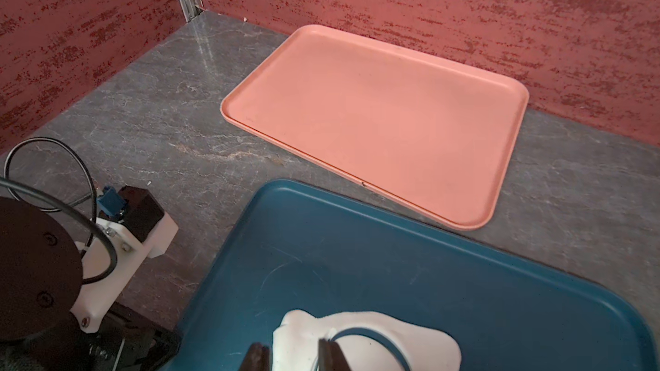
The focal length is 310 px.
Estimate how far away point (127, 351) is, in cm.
19.0
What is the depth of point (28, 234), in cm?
13.3
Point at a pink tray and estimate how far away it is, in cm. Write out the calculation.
Position in the image: (405, 119)
Edges: (245, 78), (508, 161)
Span in the image = √((508 - 245)² + (161 - 78)²) = 276 px
Physical span ≈ 38.4 cm
Distance = focal length · physical span / span in the image = 310 · 38.4 / 276 = 43.1 cm
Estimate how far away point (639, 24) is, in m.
0.341
